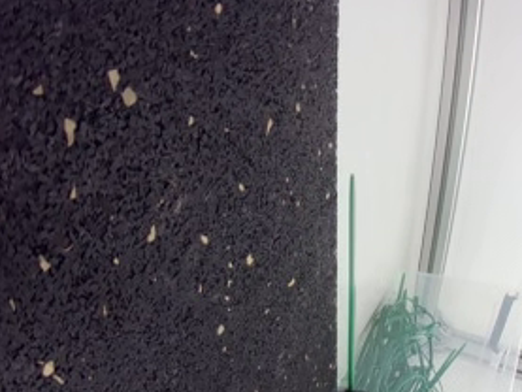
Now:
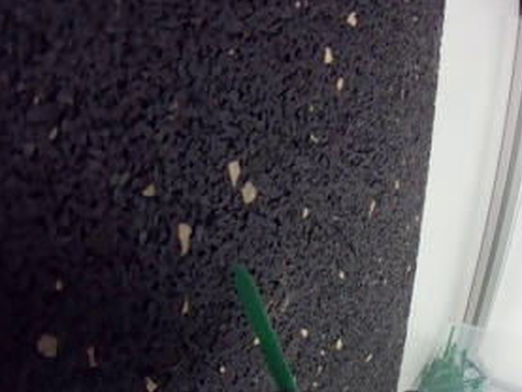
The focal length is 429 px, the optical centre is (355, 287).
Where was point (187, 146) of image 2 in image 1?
[70, 56]
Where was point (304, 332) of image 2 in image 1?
[204, 239]
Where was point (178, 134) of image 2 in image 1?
[62, 47]
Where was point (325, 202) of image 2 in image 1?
[212, 113]
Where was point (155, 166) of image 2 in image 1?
[43, 71]
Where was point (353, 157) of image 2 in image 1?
[240, 75]
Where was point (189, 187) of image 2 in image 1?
[72, 89]
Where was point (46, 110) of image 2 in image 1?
out of view
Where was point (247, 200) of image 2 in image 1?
[128, 103]
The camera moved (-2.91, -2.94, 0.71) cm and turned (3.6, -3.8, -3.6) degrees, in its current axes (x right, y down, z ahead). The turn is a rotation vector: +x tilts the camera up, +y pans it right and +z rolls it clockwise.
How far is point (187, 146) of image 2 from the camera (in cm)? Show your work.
Same point in image 1: (70, 56)
Lens distortion: too large to triangulate
Depth by eye ≈ 8.2 cm
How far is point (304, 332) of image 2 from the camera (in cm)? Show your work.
Same point in image 1: (204, 239)
Lens distortion: too large to triangulate
Depth by eye ≈ 16.1 cm
